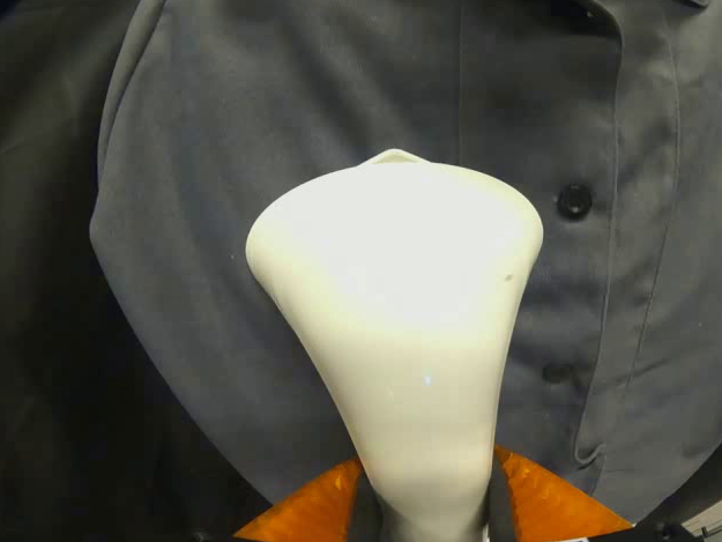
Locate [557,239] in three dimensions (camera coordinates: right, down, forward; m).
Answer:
(0.084, -0.017, 0.149)

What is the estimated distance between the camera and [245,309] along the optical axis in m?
0.175

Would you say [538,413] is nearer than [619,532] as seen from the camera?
No

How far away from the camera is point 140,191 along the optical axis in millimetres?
158

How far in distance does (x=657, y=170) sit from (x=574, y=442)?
0.191m

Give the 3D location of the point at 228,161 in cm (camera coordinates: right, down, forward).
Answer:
(-5.8, -5.4, 15.0)

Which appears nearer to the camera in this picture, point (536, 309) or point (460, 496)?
point (460, 496)

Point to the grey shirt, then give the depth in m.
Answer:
(329, 76), 0.132 m

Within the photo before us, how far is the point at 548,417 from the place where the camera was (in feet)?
0.602

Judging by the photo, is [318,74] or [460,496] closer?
[460,496]

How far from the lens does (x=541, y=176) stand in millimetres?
140

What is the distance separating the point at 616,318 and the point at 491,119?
0.129 metres

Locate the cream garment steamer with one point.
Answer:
(404, 329)

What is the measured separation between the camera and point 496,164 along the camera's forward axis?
0.140 metres

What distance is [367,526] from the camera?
0.272ft

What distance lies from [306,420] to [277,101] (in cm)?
18.3

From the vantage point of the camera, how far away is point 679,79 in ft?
0.352

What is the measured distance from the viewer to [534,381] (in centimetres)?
17.8
